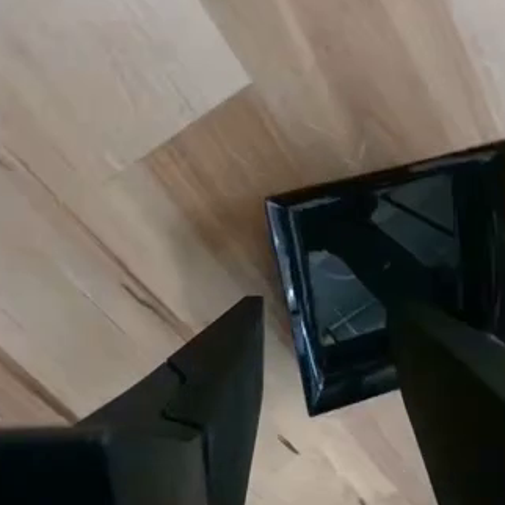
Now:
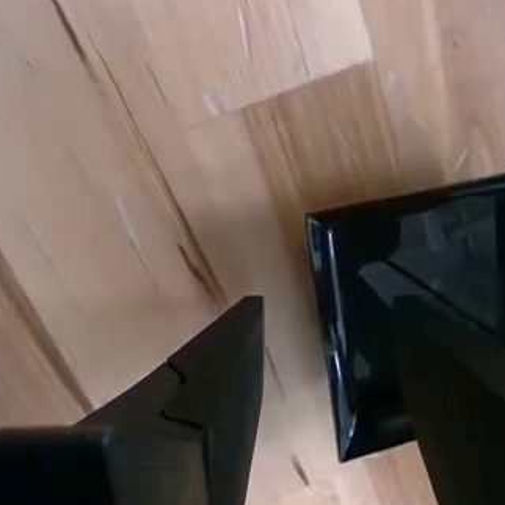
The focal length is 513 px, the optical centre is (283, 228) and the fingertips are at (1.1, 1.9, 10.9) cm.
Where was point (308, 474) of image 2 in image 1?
[296, 446]
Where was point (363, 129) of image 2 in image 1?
[257, 145]
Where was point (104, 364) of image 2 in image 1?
[87, 391]
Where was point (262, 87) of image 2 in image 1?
[156, 134]
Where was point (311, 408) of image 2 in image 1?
[283, 385]
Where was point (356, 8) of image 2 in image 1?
[223, 44]
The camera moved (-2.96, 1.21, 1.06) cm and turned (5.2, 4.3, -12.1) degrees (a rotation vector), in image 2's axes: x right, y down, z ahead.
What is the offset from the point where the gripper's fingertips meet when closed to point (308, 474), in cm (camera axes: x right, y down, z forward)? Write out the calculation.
Match in image 1: (296, 446)
Lens distortion: small
With the camera's turn undone = (296, 446) rotated by (-5.2, -4.3, 12.1) degrees = (204, 498)
Parallax in x = 204 - 308 = -104 px
Pixels from centre = 204 - 283 = -79 px
Depth = (focal length · move right - pixels from centre · move ahead) / parallax = (513 · (-2.96) - (-79) · 1.06) / (-104) = (-1518.48 - (-83.74)) / (-104) = -1434.74 / (-104) = 13.8 cm
Right of the camera = (x - centre x) · depth / focal length = (308 - 283) · 13.8 / 513 = 0.7 cm
Down from the camera = (y - centre y) · depth / focal length = (474 - 228) · 13.8 / 513 = 6.6 cm
From the fingertips = (right, down, depth) - fingertips = (0.7, 6.6, 13.8) - (1.1, 1.9, 10.9) = (-0.4, 4.7, 2.9) cm
Between the fingers? no
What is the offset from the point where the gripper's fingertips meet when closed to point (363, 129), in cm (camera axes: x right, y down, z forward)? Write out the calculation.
Match in image 1: (257, 145)
Lens distortion: small
With the camera's turn undone = (257, 145) rotated by (-5.2, -4.3, 12.1) degrees = (232, 184)
Parallax in x = 232 - 363 = -131 px
Pixels from centre = 232 - 283 = -51 px
Depth = (focal length · move right - pixels from centre · move ahead) / parallax = (513 · (-2.96) - (-51) · 1.06) / (-131) = (-1518.48 - (-54.06)) / (-131) = -1464.42 / (-131) = 11.2 cm
Right of the camera = (x - centre x) · depth / focal length = (363 - 283) · 11.2 / 513 = 1.7 cm
Down from the camera = (y - centre y) · depth / focal length = (129 - 228) · 11.2 / 513 = -2.2 cm
From the fingertips = (right, down, depth) - fingertips = (1.7, -2.2, 11.2) - (1.1, 1.9, 10.9) = (0.6, -4.1, 0.3) cm
Between the fingers? no
